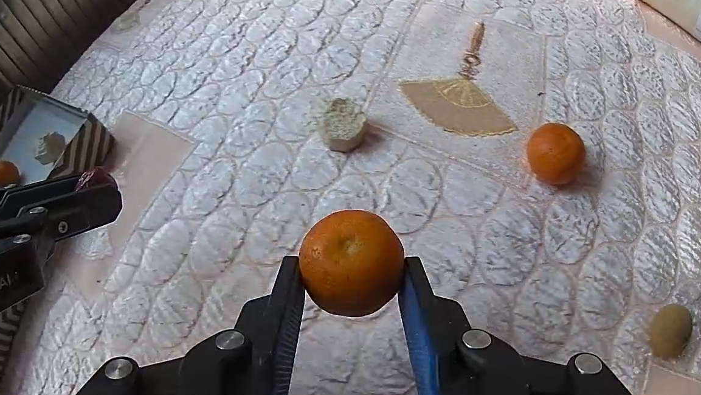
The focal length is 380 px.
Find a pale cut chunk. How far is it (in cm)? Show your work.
Location: (340, 124)
Endpoints: (330, 149), (354, 102)
Size in pixels = √((354 − 330)² + (149 − 102)²) = 53 px
True size ≈ 3.1 cm
Distance from the camera = focal length × true size ÷ size in pixels = 380 × 3.1 ÷ 53 = 22.2 cm
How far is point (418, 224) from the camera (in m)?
0.18
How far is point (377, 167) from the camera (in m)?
0.20
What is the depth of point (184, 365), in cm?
6.7
